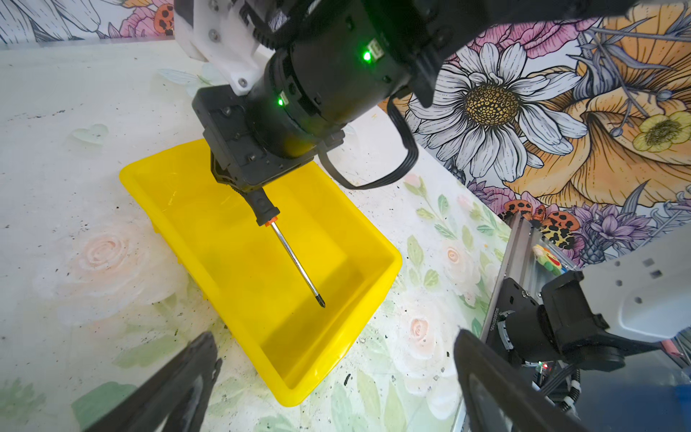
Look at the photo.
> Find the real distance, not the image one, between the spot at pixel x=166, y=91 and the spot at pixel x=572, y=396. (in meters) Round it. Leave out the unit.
0.74
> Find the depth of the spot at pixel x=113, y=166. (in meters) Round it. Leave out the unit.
0.29
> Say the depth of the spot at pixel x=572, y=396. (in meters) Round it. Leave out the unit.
0.35
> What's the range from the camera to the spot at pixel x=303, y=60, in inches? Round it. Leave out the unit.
5
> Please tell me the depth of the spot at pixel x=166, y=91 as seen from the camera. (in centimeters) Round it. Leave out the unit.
38
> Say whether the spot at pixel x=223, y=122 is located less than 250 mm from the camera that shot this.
Yes.
